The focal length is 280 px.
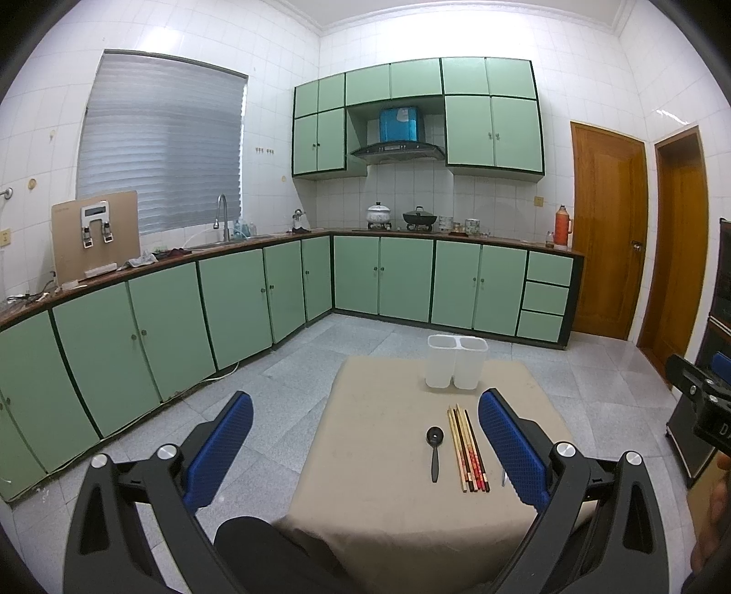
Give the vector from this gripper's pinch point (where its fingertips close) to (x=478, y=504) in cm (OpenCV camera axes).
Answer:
(18.8, 28.8, 22.8)

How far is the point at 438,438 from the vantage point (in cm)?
51.1

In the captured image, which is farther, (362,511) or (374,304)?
(374,304)

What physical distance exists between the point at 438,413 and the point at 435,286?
169.9cm

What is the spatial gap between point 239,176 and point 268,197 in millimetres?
400

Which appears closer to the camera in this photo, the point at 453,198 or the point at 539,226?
the point at 539,226

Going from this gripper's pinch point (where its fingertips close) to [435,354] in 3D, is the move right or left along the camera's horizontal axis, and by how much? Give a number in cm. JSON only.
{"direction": "right", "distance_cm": 16.9}

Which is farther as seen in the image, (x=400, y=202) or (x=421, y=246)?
(x=400, y=202)

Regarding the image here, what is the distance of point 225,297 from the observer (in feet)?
4.990

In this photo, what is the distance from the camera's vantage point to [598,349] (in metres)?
1.812

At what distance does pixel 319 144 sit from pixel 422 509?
9.211 ft

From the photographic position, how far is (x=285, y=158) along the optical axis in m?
2.443

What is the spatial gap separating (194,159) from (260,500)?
2194mm

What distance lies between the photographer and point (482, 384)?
2.282 feet

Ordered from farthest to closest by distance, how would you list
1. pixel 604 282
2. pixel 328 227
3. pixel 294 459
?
pixel 328 227
pixel 604 282
pixel 294 459

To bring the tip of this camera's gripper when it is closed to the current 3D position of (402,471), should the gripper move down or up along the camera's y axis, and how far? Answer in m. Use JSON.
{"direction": "down", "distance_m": 0.257}

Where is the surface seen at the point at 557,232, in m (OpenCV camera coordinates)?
(1.513, -0.622, 1.774)

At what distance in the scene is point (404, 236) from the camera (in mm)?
2175

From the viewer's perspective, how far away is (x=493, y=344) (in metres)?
2.024

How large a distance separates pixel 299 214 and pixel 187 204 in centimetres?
120.4

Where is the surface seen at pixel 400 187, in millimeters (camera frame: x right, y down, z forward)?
(349, -1229, 2574)

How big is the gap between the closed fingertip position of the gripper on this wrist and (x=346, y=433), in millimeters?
469

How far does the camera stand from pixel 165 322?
118.2 cm

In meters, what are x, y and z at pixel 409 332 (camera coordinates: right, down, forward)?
(0.358, 0.175, 2.271)

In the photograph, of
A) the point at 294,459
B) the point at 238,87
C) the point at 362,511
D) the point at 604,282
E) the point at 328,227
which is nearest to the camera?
the point at 362,511

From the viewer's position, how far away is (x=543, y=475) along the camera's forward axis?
65 mm

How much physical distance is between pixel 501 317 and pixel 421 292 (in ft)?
2.273
